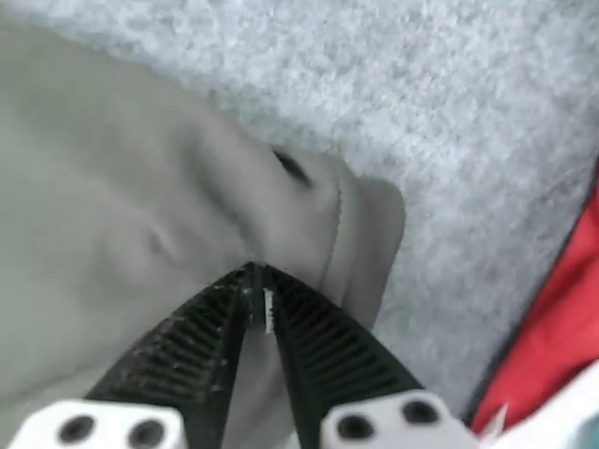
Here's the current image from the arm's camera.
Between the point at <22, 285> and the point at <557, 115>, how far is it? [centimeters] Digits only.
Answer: 15
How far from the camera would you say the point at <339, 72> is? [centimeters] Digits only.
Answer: 11
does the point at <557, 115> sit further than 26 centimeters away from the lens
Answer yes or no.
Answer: no
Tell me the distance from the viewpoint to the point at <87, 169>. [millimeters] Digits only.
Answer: 105
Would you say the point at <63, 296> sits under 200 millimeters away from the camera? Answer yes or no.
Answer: yes
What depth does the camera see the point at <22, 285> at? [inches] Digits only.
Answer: 4
